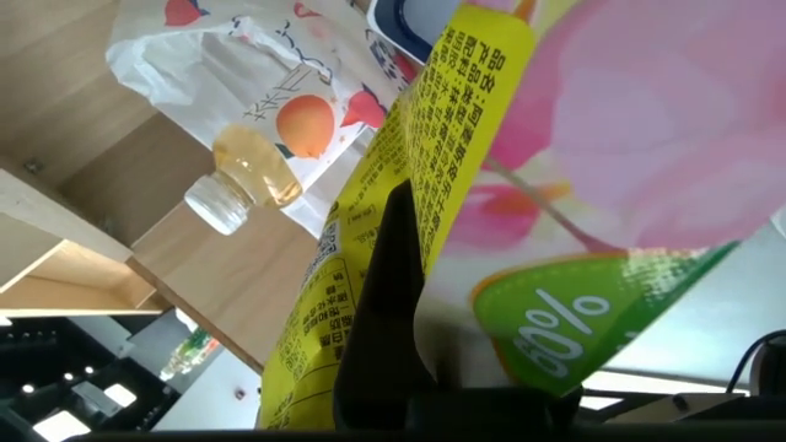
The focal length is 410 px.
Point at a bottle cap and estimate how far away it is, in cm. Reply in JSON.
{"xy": [211, 198], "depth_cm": 25.7}
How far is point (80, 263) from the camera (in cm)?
99.5
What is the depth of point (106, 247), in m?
0.53
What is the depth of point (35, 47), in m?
0.41
